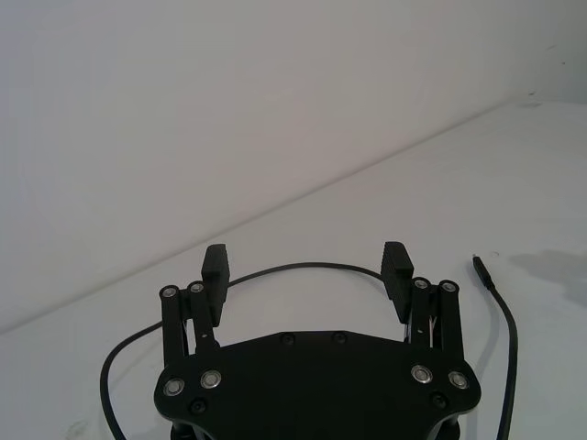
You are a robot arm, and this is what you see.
Camera-to-surface at column 540, row 92 range? Roughly is fine. -> 79cm.
Camera-to-surface at column 45, row 90 range? Roughly is fine. -> 34cm.
Camera-to-surface at column 38, row 368 range? Roughly is fine. -> 33cm.
Camera-to-surface at column 417, row 20 range? Roughly is fine. -> 52cm.
Camera-to-surface at column 446, row 14 range? Roughly is fine. -> 55cm.
Camera-to-surface at column 270, row 111 range? Roughly is fine. -> 46cm.
